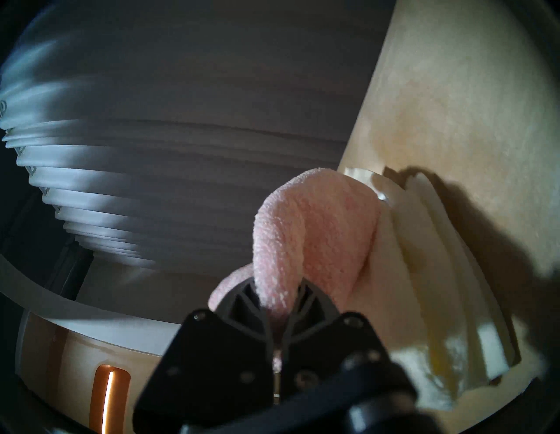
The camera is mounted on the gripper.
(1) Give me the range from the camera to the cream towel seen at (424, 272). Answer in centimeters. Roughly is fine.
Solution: ~14 cm.
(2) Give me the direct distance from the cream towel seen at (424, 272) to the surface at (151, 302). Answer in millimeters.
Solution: ~2591 mm.
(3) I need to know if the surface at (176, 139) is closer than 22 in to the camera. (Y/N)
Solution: N.
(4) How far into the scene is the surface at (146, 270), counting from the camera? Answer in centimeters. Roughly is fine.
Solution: ~226 cm.
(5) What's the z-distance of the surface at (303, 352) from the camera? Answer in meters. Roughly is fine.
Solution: ~0.06 m.
